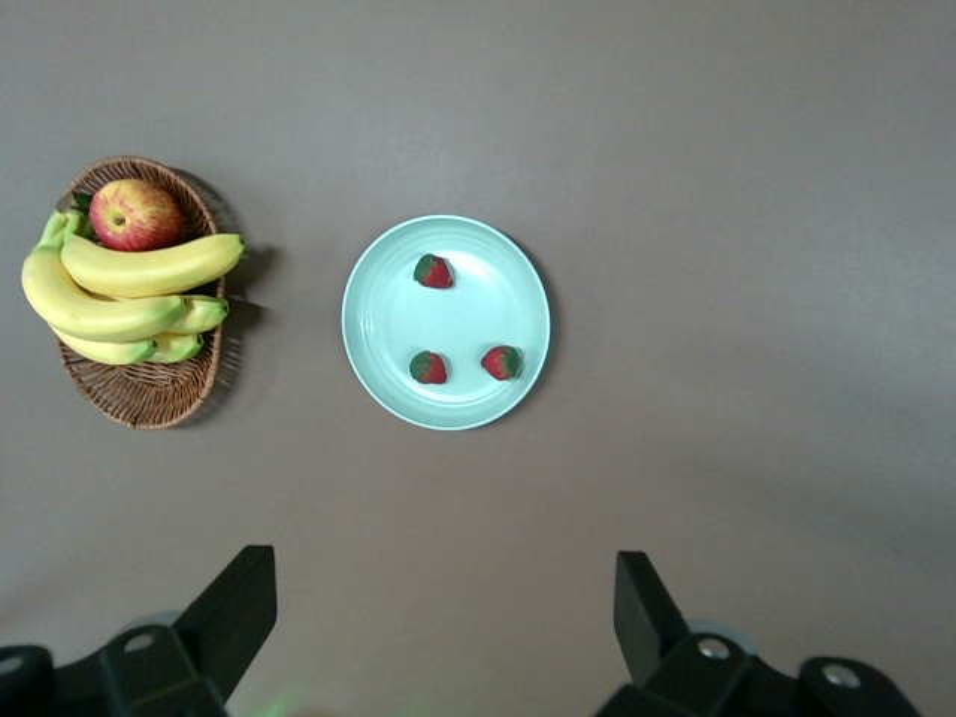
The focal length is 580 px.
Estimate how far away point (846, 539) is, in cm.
51.0
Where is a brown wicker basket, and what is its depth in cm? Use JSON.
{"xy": [141, 395], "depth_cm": 63.2}
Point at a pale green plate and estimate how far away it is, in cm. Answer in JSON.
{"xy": [396, 320], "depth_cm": 56.2}
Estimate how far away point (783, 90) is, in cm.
45.9
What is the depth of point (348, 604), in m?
0.638
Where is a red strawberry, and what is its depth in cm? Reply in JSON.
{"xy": [433, 272], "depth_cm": 51.8}
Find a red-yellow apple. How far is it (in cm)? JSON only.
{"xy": [135, 215], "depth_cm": 52.7}
